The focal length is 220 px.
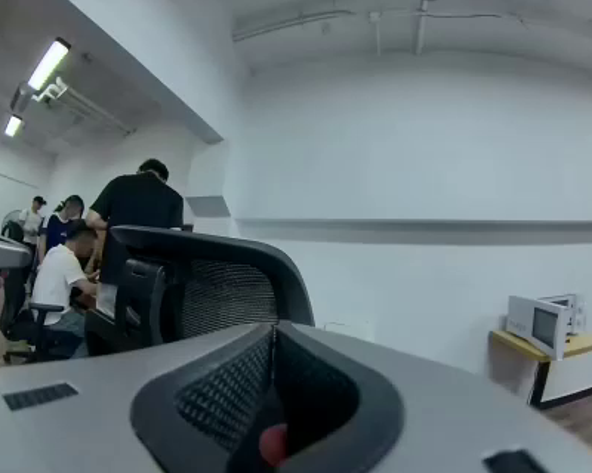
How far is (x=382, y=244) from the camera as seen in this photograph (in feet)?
5.338

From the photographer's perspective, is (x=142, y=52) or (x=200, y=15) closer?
(x=142, y=52)

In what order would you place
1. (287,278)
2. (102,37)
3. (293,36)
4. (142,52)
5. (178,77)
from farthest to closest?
(293,36), (178,77), (142,52), (102,37), (287,278)

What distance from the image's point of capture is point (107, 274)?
3.367ft

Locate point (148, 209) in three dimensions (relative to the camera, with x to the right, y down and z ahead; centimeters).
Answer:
(-84.6, -14.6, 112.7)

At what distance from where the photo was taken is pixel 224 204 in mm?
1752

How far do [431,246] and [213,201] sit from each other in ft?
5.658

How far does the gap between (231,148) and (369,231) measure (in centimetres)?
132.8

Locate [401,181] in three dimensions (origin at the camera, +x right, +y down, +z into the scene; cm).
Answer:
(76.7, -38.9, 150.9)

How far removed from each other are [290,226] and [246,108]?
1.309 meters

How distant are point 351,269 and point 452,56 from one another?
2.174 meters

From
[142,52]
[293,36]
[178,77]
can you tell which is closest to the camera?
[142,52]

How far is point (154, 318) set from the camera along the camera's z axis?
20.3 cm

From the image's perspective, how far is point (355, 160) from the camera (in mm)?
1624

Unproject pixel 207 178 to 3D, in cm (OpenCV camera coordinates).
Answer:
(-74.4, -49.0, 176.0)

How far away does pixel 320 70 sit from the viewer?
1.846m

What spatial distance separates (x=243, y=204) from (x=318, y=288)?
3.041 feet

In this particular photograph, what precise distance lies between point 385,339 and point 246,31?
2889 millimetres

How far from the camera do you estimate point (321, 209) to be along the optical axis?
164.6 centimetres

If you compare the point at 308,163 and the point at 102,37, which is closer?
the point at 102,37

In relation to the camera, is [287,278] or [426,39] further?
[426,39]

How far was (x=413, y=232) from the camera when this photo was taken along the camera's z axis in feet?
5.155

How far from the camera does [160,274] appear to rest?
211 mm
